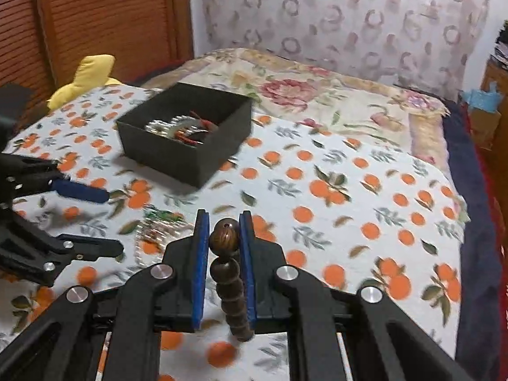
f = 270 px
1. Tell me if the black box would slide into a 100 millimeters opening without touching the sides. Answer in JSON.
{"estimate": false}
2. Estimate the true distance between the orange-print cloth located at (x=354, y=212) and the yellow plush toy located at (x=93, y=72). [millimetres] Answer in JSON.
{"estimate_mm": 720}
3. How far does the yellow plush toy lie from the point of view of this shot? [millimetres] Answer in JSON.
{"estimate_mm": 685}
